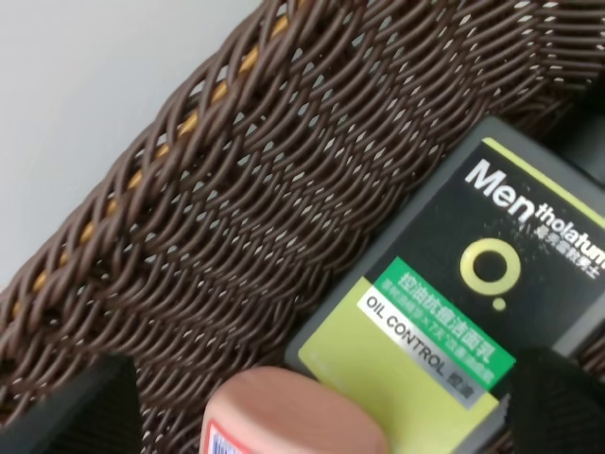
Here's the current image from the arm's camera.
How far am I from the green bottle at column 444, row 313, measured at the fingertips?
The gap from the gripper tips to the green bottle at column 444, row 313 is around 5.3 centimetres.
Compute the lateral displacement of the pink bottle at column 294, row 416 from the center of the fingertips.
Laterally, the pink bottle at column 294, row 416 lies away from the gripper tips by 0.7 centimetres to the left.
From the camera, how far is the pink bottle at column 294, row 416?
The pink bottle at column 294, row 416 lies at roughly 15.1 centimetres from the camera.
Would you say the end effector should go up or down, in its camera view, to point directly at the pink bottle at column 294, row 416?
In the camera picture, the jaws need to travel toward the pink bottle at column 294, row 416 by going down.
